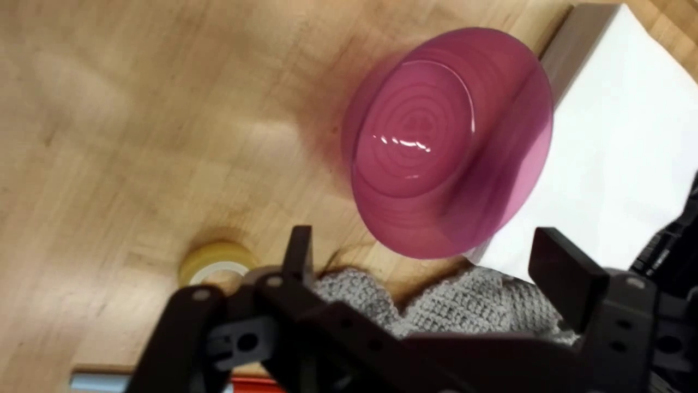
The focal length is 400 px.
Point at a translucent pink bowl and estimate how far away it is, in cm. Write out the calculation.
Position in the image: (447, 127)
Endpoints: (409, 52), (494, 233)
Span in pixels = √((494 - 409)² + (233 - 52)²) = 200 px
Actual span ≈ 12.0 cm
Distance from the camera = focal length × actual span / span in pixels = 400 × 12.0 / 200 = 24.0 cm
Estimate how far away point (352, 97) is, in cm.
22.0
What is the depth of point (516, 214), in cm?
26.3
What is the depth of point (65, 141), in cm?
17.7
